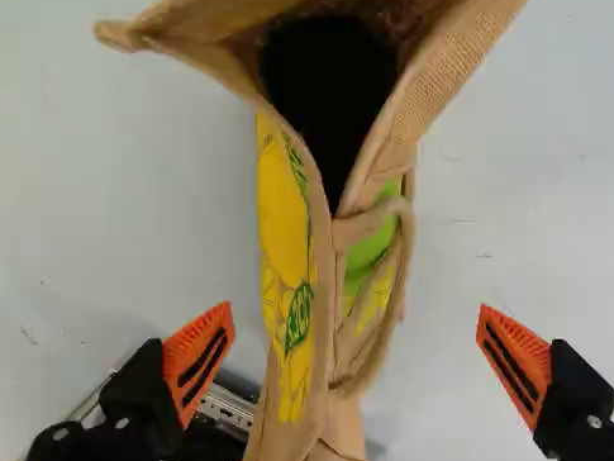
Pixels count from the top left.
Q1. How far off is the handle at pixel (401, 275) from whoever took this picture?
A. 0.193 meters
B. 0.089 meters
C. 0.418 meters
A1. C.

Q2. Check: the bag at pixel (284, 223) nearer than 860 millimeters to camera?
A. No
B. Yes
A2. B.

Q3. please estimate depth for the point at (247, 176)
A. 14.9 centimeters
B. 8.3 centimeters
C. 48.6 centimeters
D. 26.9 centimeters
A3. C.

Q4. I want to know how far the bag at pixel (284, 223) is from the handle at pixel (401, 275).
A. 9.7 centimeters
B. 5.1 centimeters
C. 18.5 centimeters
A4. C.

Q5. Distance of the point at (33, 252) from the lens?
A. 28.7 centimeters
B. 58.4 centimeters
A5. B.

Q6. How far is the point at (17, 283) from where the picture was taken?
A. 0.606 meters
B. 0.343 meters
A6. A.

